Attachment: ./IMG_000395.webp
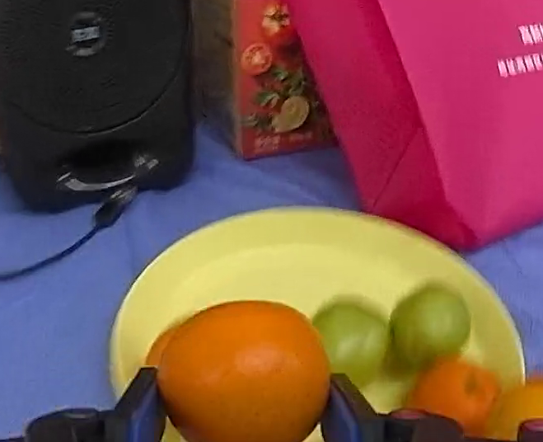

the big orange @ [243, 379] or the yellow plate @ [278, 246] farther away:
The yellow plate
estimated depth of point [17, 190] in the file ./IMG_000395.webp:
358 mm
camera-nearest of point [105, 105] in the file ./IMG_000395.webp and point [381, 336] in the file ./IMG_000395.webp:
Point [381, 336] in the file ./IMG_000395.webp
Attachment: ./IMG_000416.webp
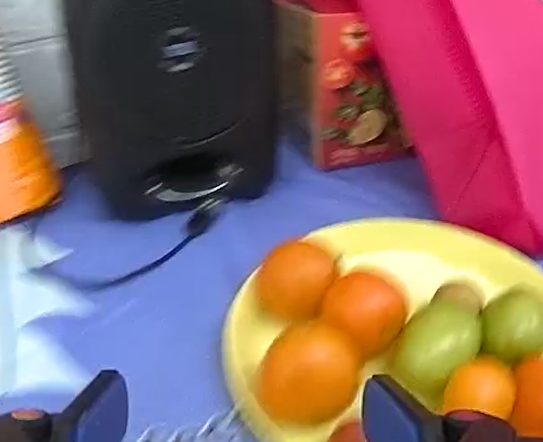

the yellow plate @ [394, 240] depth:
352 mm
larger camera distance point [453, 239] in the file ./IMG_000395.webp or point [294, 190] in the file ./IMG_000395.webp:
Point [294, 190] in the file ./IMG_000395.webp
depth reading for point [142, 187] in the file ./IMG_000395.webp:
385 mm
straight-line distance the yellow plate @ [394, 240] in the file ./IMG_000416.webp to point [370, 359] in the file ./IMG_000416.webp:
97 mm
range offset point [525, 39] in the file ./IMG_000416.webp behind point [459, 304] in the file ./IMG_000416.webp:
70 mm
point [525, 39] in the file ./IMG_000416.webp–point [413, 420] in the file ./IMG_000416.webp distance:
305 mm
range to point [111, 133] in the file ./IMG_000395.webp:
354 mm
